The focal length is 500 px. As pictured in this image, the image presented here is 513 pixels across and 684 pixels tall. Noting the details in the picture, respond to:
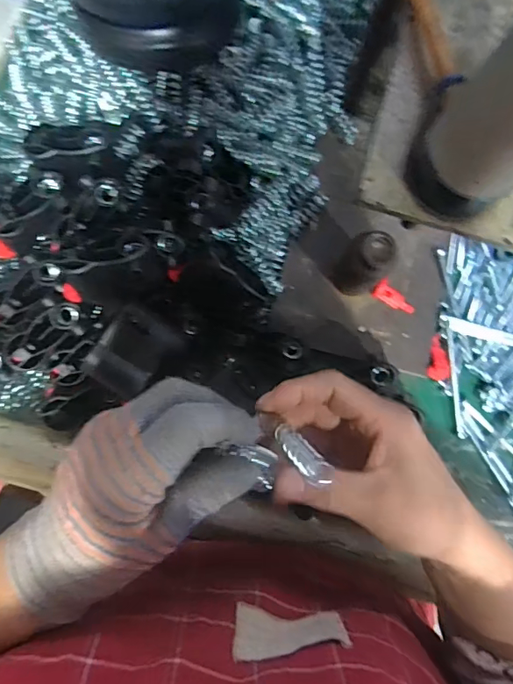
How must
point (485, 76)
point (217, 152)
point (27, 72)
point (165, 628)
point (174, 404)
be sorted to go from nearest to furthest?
1. point (485, 76)
2. point (174, 404)
3. point (165, 628)
4. point (217, 152)
5. point (27, 72)

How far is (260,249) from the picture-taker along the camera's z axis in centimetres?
42.8

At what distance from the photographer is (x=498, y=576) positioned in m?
0.28

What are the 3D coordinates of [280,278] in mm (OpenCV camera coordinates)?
(20, -55, 428)

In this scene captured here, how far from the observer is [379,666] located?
10.23 inches

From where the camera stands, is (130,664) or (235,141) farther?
(235,141)

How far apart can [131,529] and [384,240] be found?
263 mm

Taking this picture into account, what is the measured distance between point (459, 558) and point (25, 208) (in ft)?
1.18

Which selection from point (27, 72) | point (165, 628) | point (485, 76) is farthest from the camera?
point (27, 72)

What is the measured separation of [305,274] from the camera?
43.8 cm

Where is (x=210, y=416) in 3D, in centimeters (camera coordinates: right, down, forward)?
(-2.1, 3.4, 22.3)

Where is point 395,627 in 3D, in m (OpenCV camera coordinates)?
(0.086, 0.175, 0.305)

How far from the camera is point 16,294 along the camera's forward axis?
0.36 m

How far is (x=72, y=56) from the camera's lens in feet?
1.37

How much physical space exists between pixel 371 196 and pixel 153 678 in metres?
0.25

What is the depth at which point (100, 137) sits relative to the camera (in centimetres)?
36.8

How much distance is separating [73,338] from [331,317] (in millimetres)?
211

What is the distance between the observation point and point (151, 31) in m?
0.38

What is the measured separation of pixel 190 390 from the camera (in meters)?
0.24

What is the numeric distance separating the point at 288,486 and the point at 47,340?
21.8 centimetres

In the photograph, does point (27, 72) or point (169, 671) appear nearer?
point (169, 671)

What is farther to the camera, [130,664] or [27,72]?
[27,72]

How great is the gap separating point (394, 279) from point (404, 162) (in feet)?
0.69
